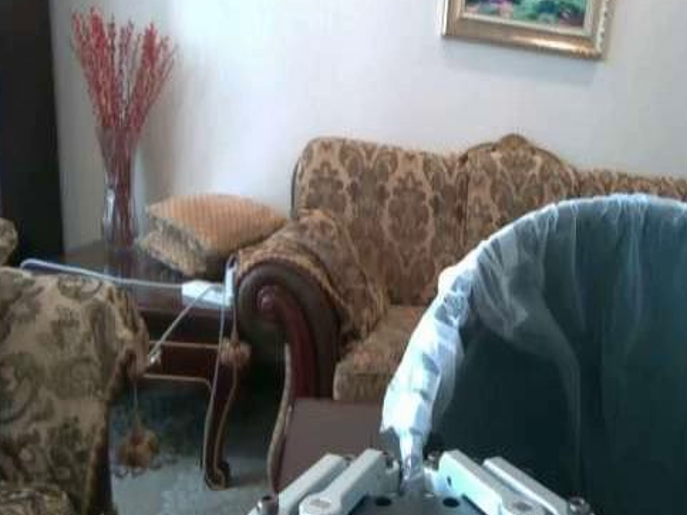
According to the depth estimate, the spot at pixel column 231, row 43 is 2.3 m from the camera.
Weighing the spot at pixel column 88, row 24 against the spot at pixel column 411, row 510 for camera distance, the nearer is the spot at pixel column 411, row 510.
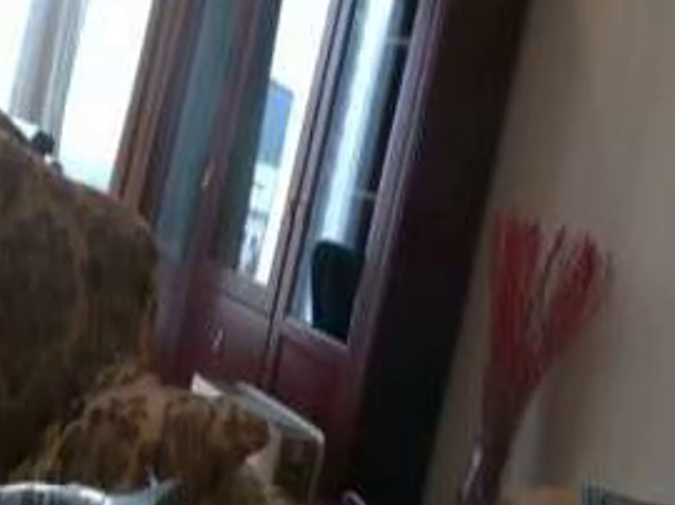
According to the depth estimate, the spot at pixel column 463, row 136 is 2.8 m from the camera.
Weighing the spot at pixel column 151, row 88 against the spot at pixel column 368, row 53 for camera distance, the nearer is the spot at pixel column 368, row 53.
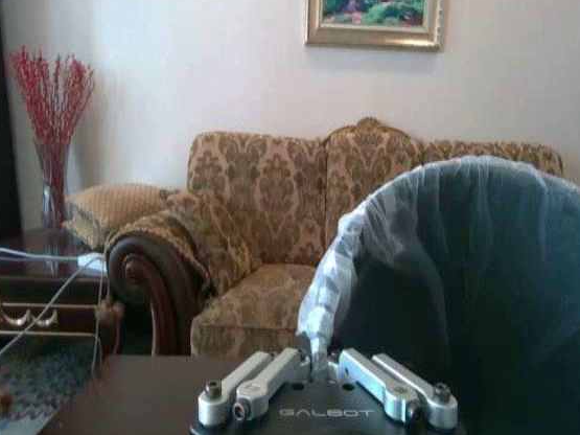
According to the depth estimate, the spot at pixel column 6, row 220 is 2.1 m from the camera.
